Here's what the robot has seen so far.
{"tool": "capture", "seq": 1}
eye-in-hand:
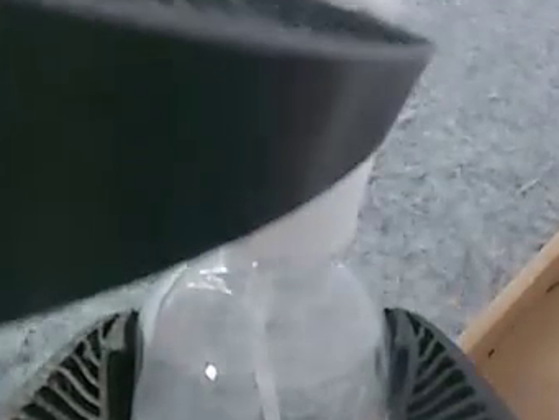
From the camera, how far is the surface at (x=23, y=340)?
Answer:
~27.3 centimeters
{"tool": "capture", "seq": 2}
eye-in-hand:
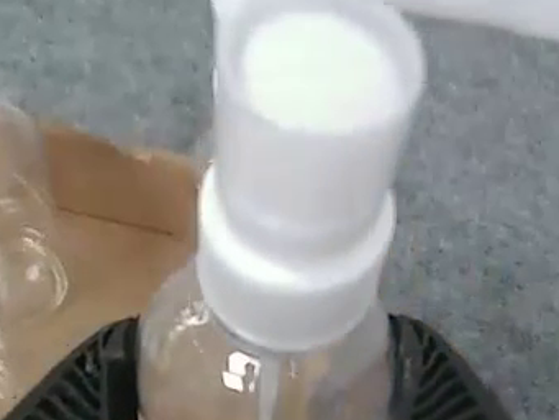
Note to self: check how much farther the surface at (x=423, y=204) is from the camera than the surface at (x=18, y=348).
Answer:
~7.0 centimeters
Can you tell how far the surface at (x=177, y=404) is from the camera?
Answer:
~11.8 centimeters
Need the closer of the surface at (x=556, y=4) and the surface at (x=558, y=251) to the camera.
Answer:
the surface at (x=558, y=251)
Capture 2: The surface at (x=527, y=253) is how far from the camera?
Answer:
~33.3 centimeters
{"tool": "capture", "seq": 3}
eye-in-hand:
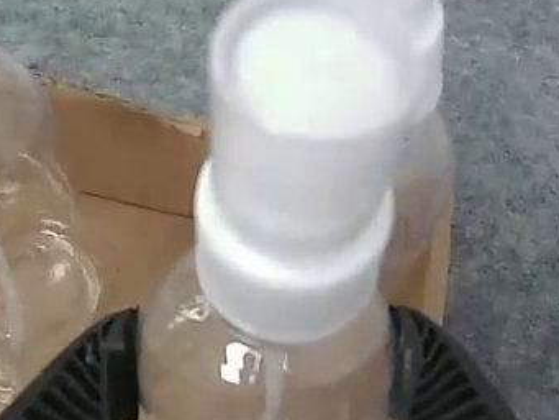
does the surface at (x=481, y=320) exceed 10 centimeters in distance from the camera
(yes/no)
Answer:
yes
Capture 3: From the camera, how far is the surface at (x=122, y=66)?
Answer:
~34.7 centimeters
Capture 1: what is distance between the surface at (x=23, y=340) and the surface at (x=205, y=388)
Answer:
~17.2 centimeters
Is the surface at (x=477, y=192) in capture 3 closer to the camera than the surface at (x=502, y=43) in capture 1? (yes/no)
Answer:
yes
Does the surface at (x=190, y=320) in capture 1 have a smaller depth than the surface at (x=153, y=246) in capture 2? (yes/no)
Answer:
yes
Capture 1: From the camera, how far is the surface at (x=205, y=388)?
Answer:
~12.2 centimeters
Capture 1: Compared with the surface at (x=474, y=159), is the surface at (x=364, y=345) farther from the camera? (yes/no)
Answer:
no
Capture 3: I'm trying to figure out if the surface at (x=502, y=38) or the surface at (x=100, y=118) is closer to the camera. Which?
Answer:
the surface at (x=100, y=118)
